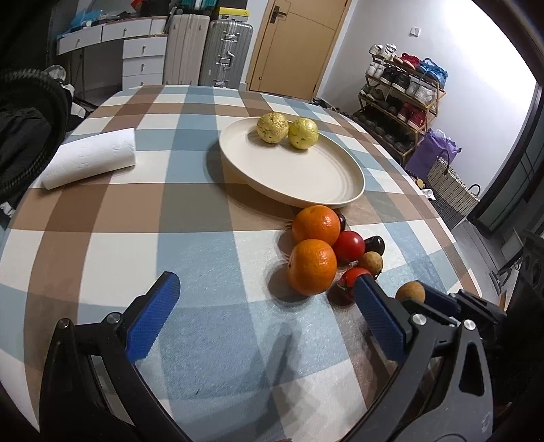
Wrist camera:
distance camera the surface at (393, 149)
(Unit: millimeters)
About 1377 mm.
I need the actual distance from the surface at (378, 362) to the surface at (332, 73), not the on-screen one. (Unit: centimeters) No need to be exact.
Close to 284 cm.
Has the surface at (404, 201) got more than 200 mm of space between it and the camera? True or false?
True
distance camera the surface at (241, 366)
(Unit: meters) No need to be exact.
The surface at (241, 366) sits about 0.11 m away.
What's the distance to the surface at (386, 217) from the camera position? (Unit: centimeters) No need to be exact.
Somewhere near 26 cm.
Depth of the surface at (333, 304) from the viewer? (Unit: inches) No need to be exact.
About 6 in.
